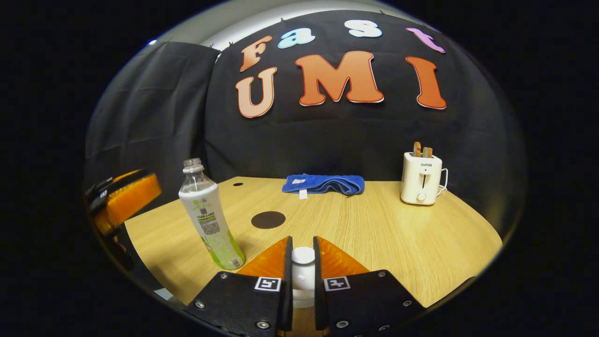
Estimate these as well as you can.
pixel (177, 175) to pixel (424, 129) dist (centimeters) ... 126.0
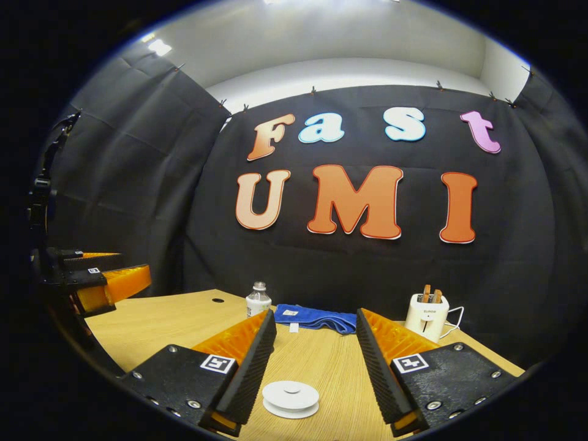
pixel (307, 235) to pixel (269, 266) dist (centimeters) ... 23.0
